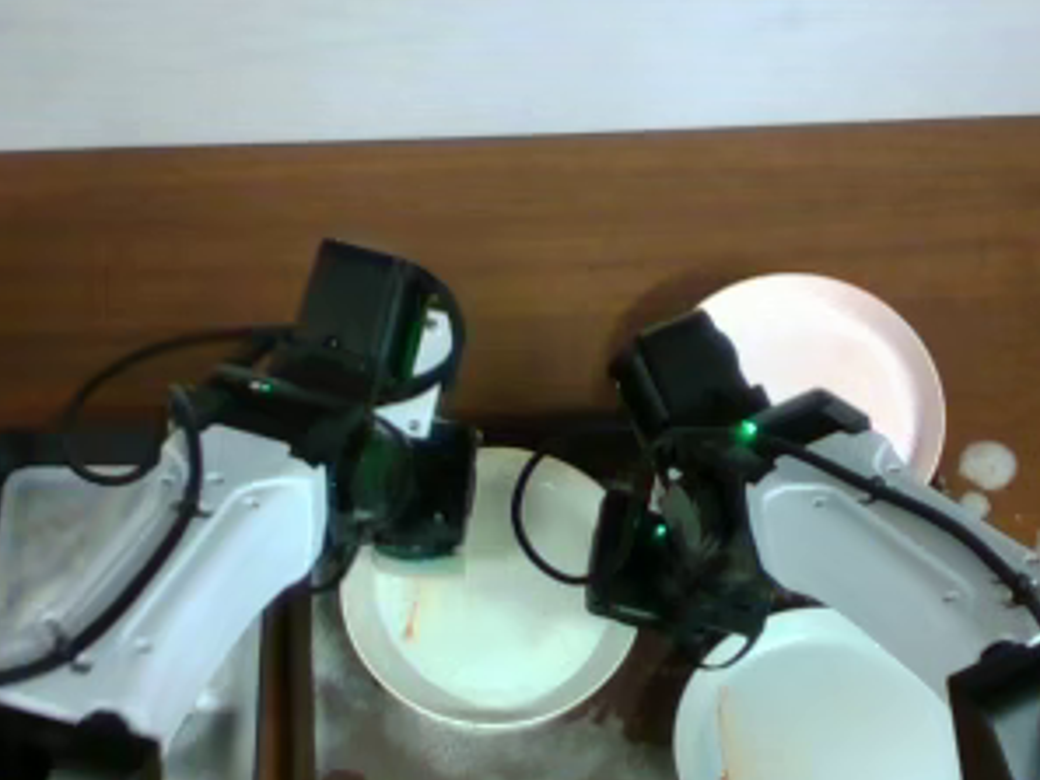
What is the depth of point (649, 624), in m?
0.875
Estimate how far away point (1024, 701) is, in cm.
51.1
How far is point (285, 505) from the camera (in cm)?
61.5
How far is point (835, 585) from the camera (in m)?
0.654
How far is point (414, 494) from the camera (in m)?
0.816
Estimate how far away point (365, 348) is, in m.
0.708
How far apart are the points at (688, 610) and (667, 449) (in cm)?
10.7
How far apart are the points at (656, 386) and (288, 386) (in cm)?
20.2
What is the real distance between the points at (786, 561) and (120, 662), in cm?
29.1
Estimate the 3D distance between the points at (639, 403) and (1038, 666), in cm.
32.2
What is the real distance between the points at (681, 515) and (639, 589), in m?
0.137
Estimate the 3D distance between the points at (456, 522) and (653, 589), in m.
0.114
